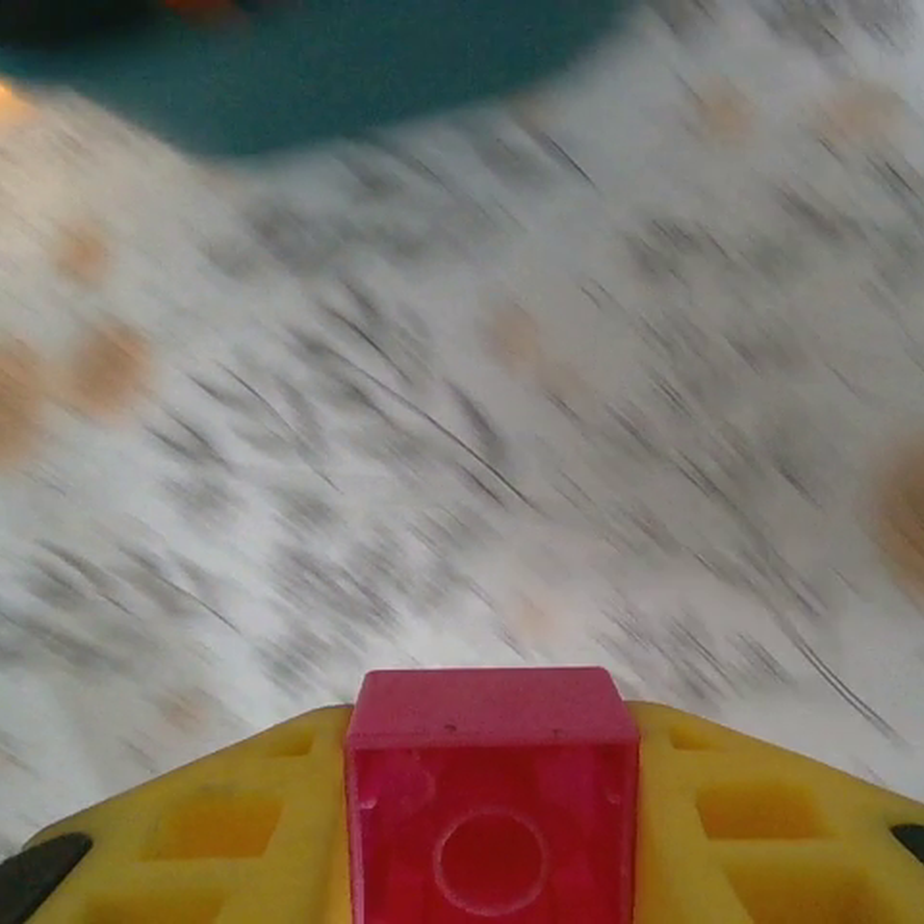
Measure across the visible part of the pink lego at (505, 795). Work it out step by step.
True span ≈ 2.8 cm
Opposite edges: (347, 795), (636, 795)
Span in pixels = 636 − 347 = 289 px
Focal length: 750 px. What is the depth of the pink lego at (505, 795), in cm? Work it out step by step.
Depth = focal length × true span / span in pixels = 750 × 2.8 / 289 = 7.3 cm
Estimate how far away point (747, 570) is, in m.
0.162
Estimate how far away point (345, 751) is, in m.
0.075
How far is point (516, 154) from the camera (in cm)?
18.5
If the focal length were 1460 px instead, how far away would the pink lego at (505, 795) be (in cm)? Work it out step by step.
Depth = focal length × true span / span in pixels = 1460 × 2.8 / 289 = 14.1 cm
